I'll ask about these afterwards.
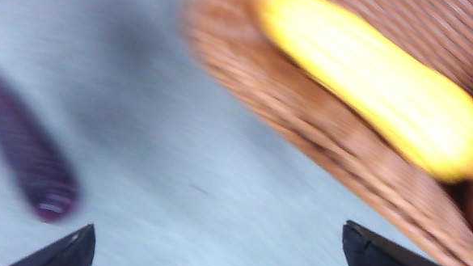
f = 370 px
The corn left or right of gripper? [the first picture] right
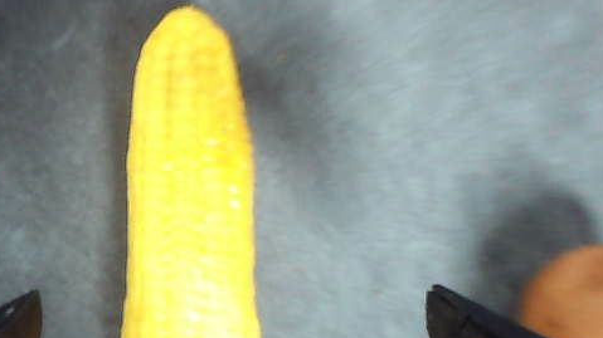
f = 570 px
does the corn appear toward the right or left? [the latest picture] left
